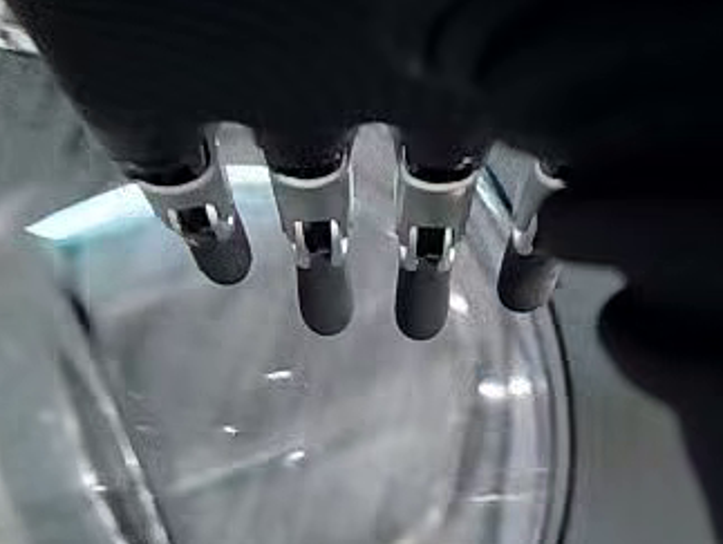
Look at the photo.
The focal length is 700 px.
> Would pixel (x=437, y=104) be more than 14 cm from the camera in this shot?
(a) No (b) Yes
a
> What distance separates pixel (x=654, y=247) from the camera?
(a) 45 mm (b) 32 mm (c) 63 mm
c
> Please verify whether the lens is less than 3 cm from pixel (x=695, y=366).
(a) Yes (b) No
b
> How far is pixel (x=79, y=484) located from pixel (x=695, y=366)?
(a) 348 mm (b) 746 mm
a
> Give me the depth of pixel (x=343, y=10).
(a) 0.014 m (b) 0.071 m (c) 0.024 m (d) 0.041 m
b
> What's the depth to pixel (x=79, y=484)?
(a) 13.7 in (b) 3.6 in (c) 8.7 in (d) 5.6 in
a
